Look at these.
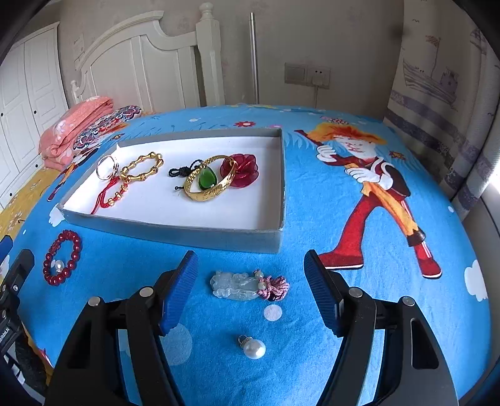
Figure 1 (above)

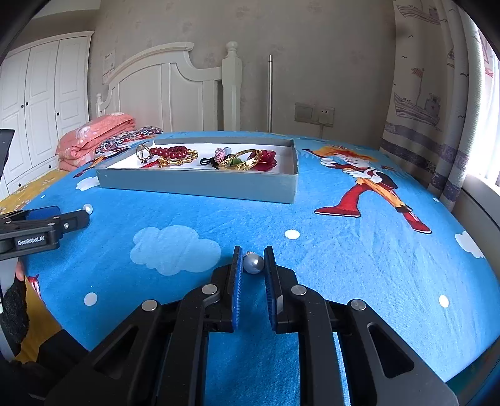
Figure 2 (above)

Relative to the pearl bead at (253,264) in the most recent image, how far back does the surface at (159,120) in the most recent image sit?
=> Roughly 919 mm
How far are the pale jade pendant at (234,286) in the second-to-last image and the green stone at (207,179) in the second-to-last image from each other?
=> Roughly 123 mm
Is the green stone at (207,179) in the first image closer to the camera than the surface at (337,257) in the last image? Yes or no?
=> No
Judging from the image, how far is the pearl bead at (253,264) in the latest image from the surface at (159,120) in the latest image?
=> Roughly 1235 mm
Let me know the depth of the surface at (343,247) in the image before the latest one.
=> Roughly 152 mm
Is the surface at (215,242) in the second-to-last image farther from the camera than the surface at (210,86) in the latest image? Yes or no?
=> No
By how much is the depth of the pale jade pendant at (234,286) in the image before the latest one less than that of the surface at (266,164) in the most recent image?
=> 147 mm
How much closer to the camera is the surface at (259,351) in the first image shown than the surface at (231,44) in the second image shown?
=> 568 mm
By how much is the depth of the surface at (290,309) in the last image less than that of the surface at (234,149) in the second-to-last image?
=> 195 mm
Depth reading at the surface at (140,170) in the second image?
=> Roughly 207 mm
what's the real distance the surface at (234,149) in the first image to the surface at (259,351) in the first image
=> Roughly 240 mm
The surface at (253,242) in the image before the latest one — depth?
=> Roughly 140 mm
